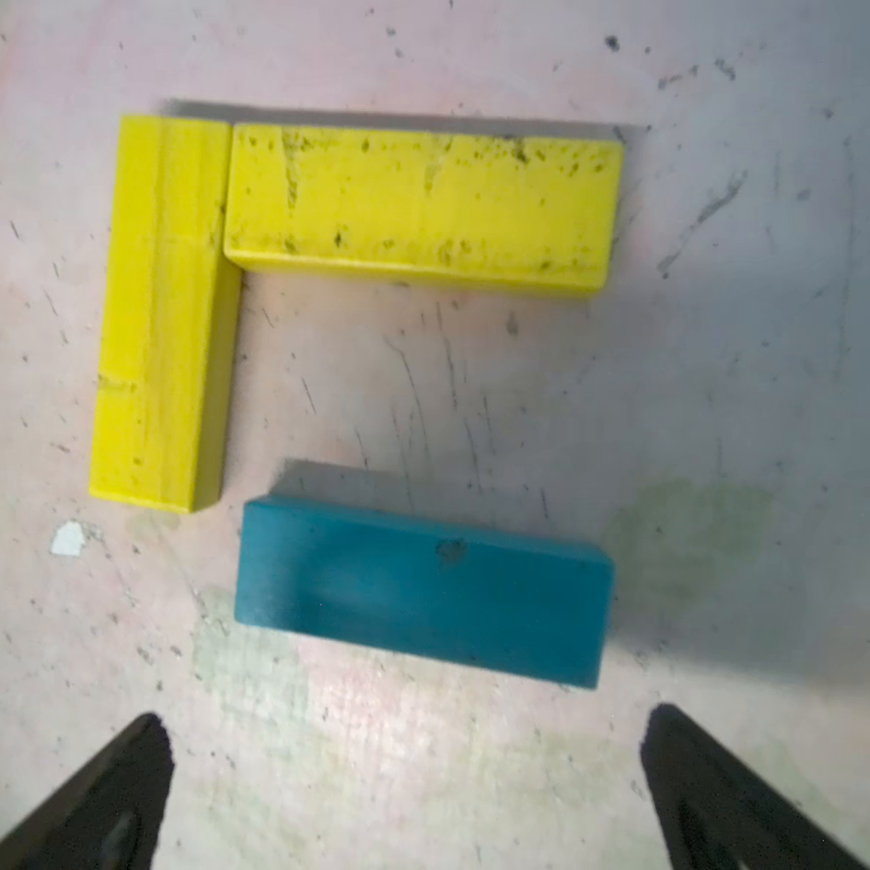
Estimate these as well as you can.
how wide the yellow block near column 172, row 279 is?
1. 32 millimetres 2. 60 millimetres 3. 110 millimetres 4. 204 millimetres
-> 1.
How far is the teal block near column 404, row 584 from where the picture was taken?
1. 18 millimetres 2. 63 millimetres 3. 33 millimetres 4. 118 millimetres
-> 4.
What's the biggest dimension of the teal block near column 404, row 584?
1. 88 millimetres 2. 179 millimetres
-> 1.
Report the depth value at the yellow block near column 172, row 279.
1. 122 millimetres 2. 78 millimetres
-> 1.
